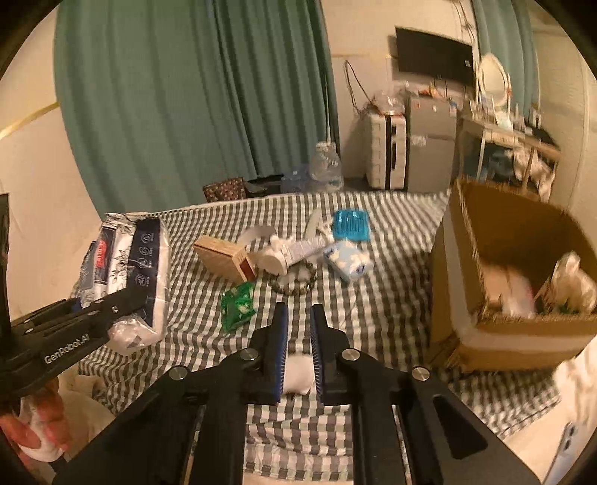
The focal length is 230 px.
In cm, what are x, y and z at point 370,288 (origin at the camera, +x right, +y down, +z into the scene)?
(10.3, 5.5, 32.2)

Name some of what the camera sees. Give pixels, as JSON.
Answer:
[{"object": "cardboard box", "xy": [522, 269]}]

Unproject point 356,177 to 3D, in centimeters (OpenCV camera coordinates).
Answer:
(51.4, -65.8, 196.6)

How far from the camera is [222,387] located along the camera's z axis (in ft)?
0.203

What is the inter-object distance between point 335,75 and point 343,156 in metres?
0.728

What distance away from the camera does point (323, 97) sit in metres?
1.619

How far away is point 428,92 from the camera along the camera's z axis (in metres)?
1.238

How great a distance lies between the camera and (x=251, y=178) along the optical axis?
2.125 metres

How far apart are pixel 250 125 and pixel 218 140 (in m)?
0.383

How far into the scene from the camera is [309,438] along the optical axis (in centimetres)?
18.0

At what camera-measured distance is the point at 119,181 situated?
75.7cm

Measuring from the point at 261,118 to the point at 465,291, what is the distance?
2089mm

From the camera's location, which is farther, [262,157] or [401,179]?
[262,157]

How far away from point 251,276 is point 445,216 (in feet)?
1.017

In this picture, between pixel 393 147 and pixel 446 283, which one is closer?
pixel 446 283

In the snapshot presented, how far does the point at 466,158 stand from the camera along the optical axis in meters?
1.500

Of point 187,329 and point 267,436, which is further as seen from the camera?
point 187,329

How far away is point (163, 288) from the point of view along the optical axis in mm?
162
